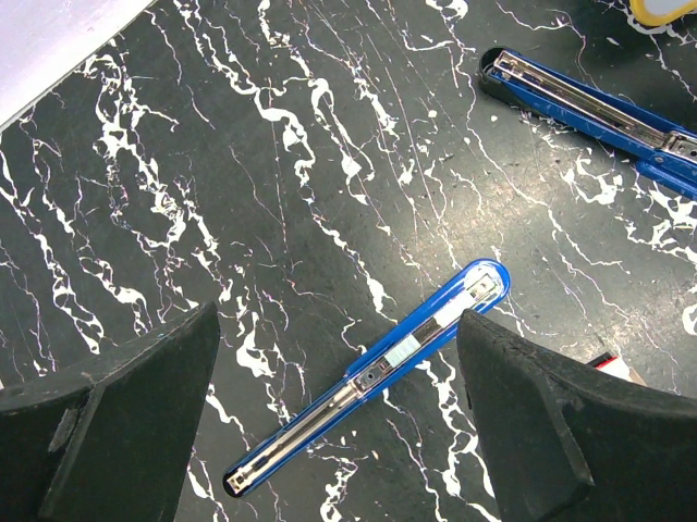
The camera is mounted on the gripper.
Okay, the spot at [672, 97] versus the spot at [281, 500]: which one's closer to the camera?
The spot at [672, 97].
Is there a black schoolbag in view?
No.
